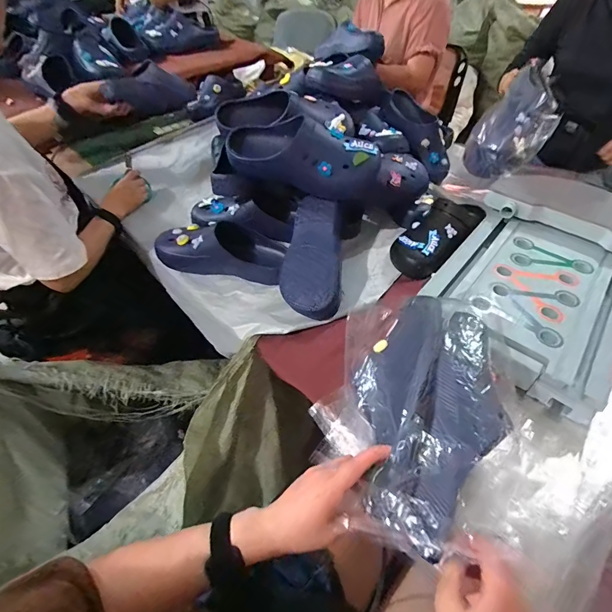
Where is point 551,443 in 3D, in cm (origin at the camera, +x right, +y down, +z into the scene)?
(34.2, 19.1, 48.0)

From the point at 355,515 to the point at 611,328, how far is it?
0.506 meters

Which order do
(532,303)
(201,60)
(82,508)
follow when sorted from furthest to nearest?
(201,60), (82,508), (532,303)

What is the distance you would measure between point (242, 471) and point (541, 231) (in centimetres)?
76.9

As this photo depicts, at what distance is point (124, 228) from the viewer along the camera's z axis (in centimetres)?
87.6

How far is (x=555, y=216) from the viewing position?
2.329ft

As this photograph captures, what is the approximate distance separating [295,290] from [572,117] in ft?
3.961

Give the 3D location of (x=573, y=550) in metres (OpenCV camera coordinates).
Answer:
(0.302, 0.275, 0.387)

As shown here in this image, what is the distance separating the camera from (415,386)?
42.9 centimetres

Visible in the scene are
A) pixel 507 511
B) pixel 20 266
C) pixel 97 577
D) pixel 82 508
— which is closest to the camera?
pixel 97 577

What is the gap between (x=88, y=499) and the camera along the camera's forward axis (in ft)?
2.201

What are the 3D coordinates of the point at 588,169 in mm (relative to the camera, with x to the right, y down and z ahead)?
(960, -462, 1171)

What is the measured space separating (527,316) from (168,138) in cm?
116.5

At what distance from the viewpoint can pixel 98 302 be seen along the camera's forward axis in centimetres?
87.5

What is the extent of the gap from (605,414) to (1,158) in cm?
99.0

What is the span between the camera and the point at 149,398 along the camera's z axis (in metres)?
0.772

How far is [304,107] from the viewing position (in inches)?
28.38

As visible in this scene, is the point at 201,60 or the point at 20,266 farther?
the point at 201,60

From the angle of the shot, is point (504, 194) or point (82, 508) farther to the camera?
point (504, 194)

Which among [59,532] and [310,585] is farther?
[59,532]

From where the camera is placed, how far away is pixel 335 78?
92.1 centimetres

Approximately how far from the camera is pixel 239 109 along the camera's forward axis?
75.5cm

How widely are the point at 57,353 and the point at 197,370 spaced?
0.301 meters
